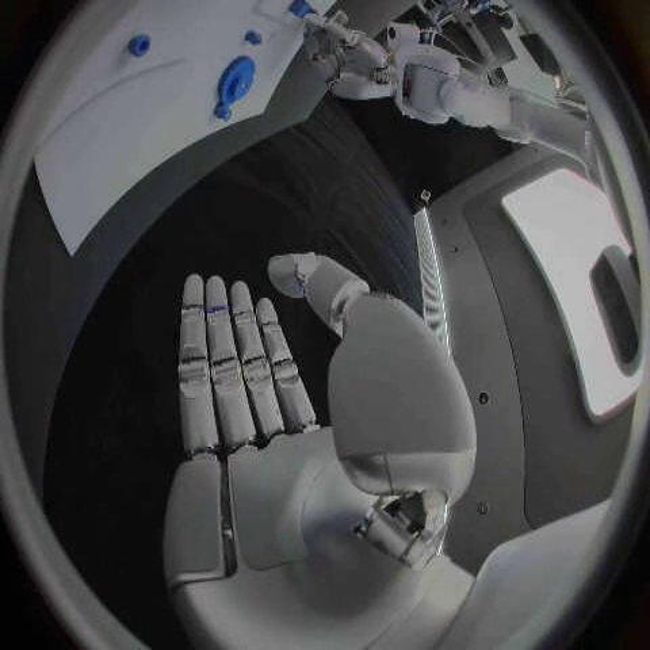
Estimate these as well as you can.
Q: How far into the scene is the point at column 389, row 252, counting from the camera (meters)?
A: Approximately 1.41 m
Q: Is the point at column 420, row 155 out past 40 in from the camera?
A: Yes
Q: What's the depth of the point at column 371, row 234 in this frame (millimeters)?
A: Approximately 1273 mm
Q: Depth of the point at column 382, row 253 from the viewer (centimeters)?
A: Approximately 131 cm
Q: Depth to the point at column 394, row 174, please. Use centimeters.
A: Approximately 229 cm
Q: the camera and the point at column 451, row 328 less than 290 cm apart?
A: Yes
